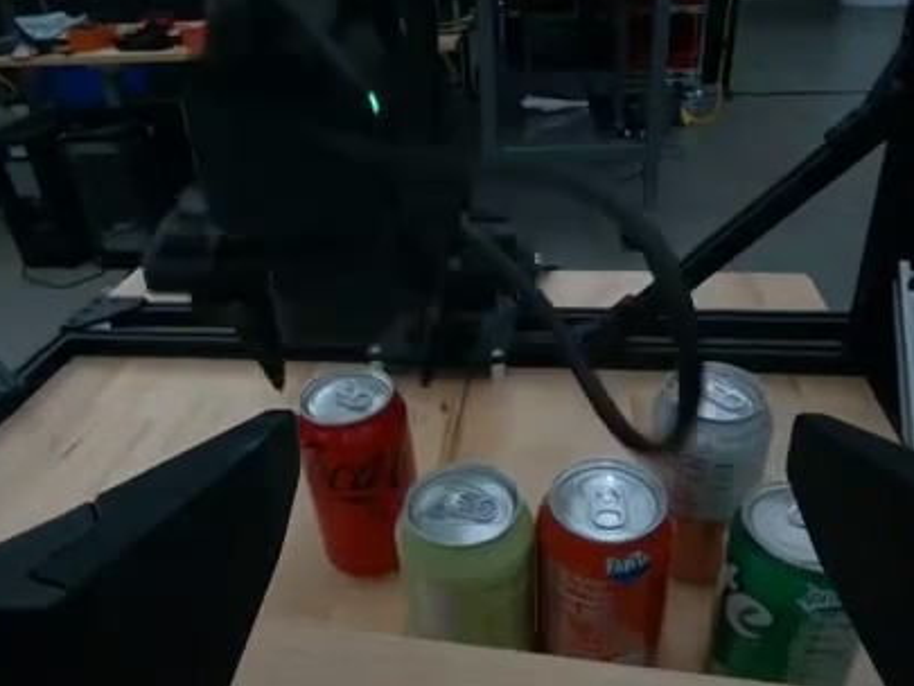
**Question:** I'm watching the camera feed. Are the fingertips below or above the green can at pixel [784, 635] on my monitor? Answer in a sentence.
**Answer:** The fingertips appear above the green can at pixel [784, 635] in the photo.

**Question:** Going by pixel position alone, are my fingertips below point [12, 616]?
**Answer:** No.

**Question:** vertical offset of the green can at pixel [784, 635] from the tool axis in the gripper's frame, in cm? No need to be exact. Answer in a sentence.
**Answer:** The up/down offset of the green can at pixel [784, 635] from the tool axis, in the gripper's own frame, is 18cm down.

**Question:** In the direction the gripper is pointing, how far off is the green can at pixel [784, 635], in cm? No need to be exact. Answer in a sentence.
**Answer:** The remaining forward travel before the fingers are even with the green can at pixel [784, 635] is 15cm.

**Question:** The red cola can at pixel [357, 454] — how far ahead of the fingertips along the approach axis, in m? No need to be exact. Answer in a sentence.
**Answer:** Along the tool axis, the red cola can at pixel [357, 454] sits beyond the tool tip by 0.25m.

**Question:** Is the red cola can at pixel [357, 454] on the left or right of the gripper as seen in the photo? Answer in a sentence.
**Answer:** The lateral correction needed for the red cola can at pixel [357, 454] is to the left.

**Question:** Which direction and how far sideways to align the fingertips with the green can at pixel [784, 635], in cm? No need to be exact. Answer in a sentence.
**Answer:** Compared with the fingertips, the green can at pixel [784, 635] sits off to the side by 12cm to the right.

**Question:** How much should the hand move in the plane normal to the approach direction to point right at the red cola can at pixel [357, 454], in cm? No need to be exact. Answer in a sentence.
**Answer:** In the gripper frame, pointing the fingers straight at the red cola can at pixel [357, 454] calls for a shift of 8cm to the left and 15cm down.

